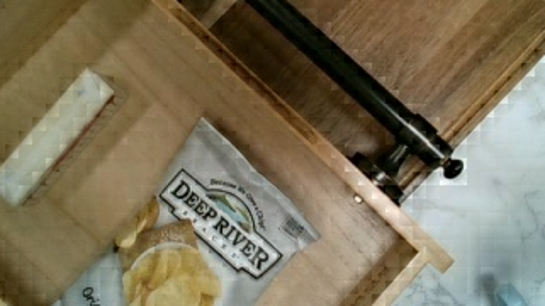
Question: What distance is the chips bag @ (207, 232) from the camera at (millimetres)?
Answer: 386

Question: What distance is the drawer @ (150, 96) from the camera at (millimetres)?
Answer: 437

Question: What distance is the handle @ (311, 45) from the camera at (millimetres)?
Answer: 380

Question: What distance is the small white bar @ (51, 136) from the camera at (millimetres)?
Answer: 401

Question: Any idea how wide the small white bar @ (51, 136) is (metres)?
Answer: 0.030

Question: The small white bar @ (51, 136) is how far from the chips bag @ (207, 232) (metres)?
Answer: 0.140

